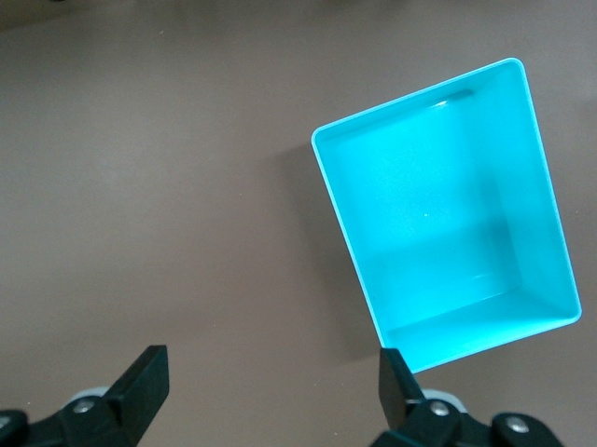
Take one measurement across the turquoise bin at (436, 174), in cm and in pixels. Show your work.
Physical size ≈ 25.6 cm
Opposite edges: (349, 251), (551, 187)
Size in the image = √((551 - 349)² + (251 - 187)²) = 212 px
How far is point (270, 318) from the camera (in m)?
0.542
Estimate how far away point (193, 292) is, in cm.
53.7
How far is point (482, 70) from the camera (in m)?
0.385
